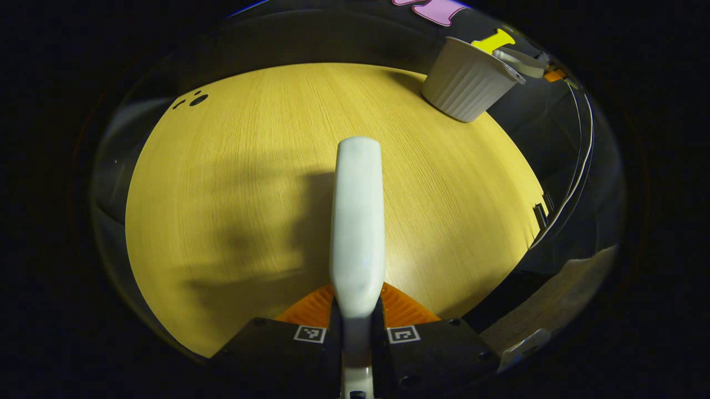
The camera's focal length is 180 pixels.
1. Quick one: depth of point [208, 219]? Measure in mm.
166 millimetres
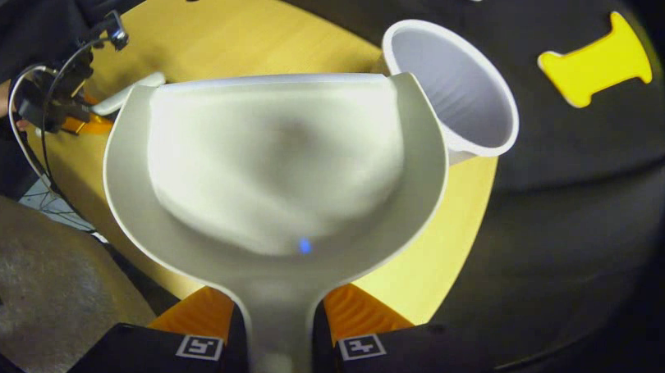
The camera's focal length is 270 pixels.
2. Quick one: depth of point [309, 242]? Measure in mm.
155 millimetres
